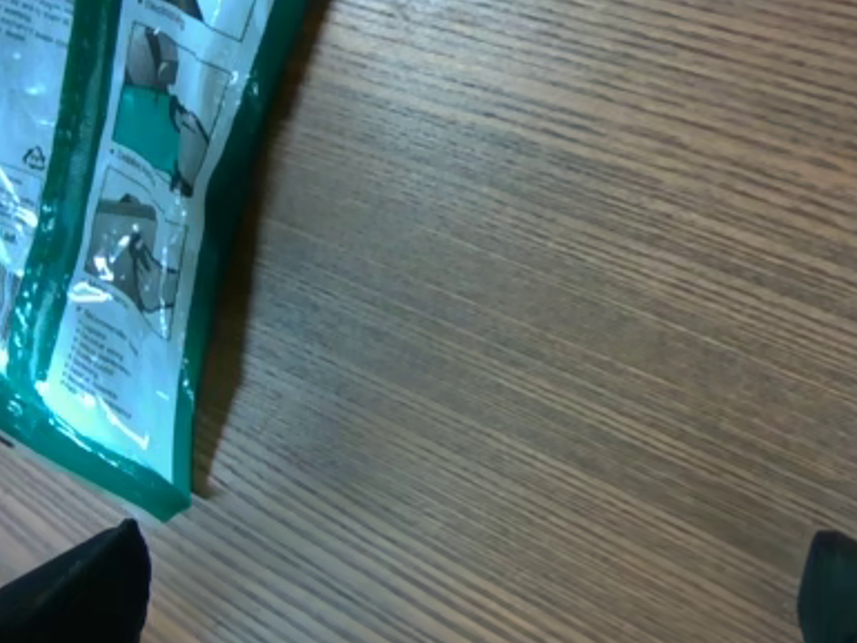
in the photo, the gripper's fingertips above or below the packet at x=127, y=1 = below
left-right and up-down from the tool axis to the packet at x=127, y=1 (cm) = left 11 / up 6
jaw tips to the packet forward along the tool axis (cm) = 16
